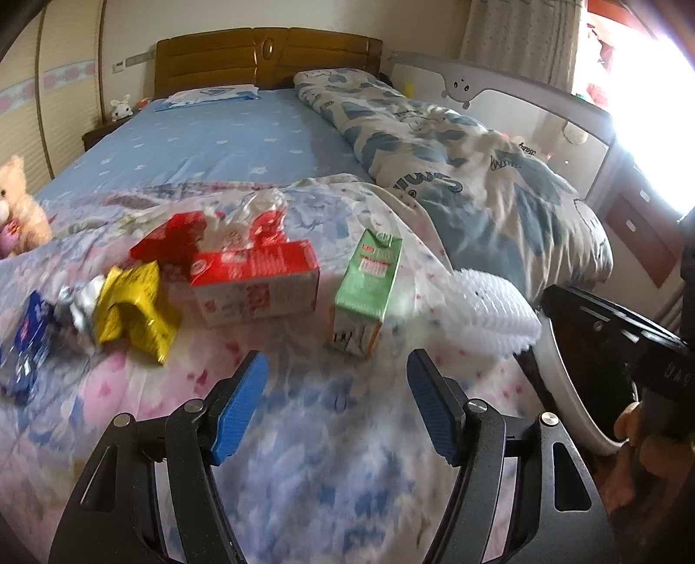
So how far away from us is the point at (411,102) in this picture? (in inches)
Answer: Estimated at 39.4 in.
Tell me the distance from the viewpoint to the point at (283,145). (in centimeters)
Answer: The point at (283,145) sits about 69.0 cm away.
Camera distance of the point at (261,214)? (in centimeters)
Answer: 18.4 cm from the camera.
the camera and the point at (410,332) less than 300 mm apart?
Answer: yes
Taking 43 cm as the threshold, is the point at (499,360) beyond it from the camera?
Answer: no
